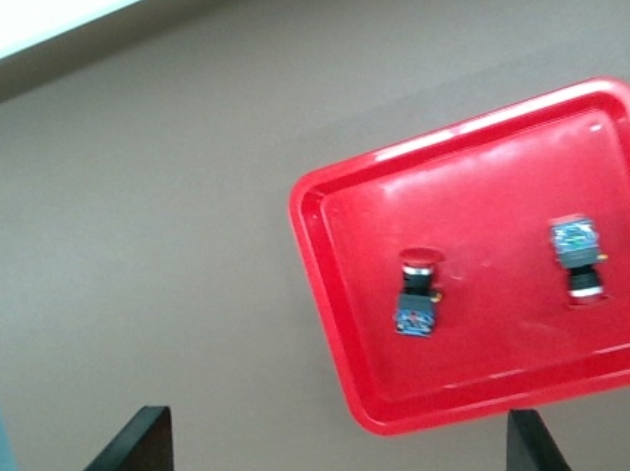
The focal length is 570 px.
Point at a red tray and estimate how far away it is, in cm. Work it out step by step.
Pixel: (476, 191)
Edges: (456, 124), (540, 402)
Span in the image = √((540 - 456)² + (402 - 124)²) = 290 px
Physical span ≈ 26.0 cm
Distance from the camera = focal length × physical span / span in the image = 570 × 26.0 / 290 = 51.1 cm
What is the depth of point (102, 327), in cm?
63.3
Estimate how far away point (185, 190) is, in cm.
60.1
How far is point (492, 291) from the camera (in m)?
0.54
